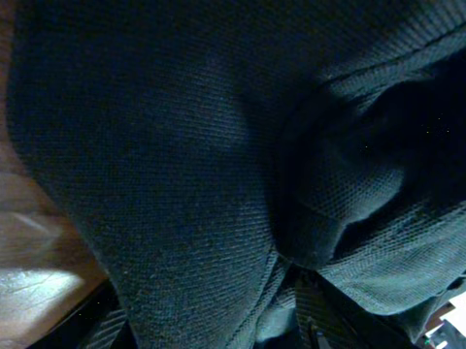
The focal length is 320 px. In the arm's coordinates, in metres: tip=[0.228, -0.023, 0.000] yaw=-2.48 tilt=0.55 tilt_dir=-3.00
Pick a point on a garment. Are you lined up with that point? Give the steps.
Garment: at (252, 137)
Where the gripper would land: (216, 286)
Error right in the picture: about 0.009 m
Error up in the picture: about 0.050 m
Picture right, in the arm's axes = (cos(yaw), sin(yaw)) = (cos(-2.48), sin(-2.48)) = (-0.789, -0.614)
Picture up, in the arm's axes = (-sin(yaw), cos(yaw)) = (0.614, -0.789)
Move = error right * picture right + error up * picture up = 0.009 * (-0.789, -0.614) + 0.050 * (0.614, -0.789) = (0.024, -0.045) m
New position = tip + move = (0.228, -0.023) + (0.024, -0.045) = (0.252, -0.068) m
Distance to move = sqrt(0.024^2 + (-0.045)^2) = 0.051 m
Lined up (within 0.02 m)? 0.051 >= 0.02, so no
